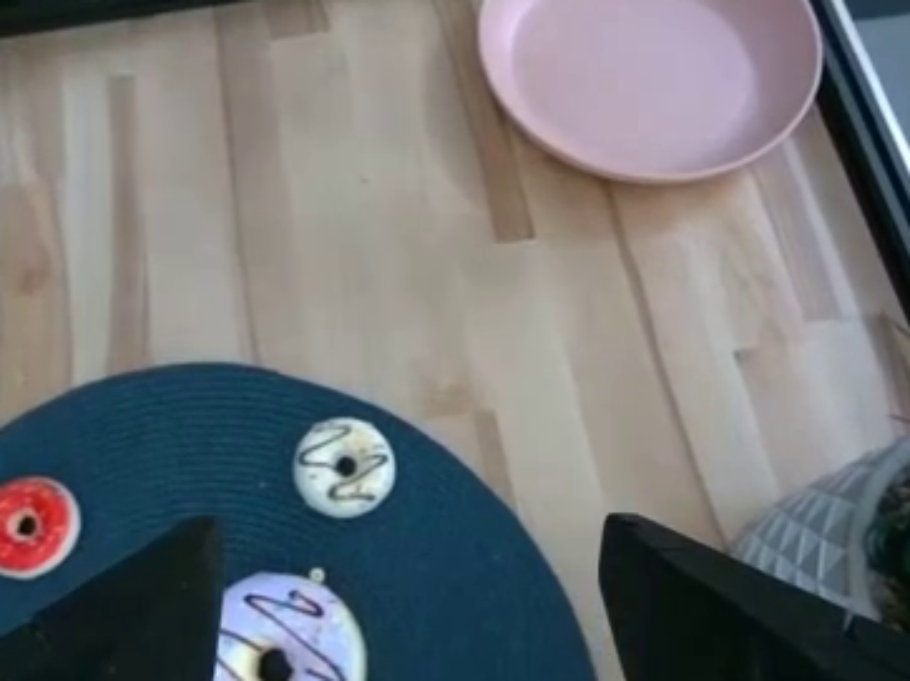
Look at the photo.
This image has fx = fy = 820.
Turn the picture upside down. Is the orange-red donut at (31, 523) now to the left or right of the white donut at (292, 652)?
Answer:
right
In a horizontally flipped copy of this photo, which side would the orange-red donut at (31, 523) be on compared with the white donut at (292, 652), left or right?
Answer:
right
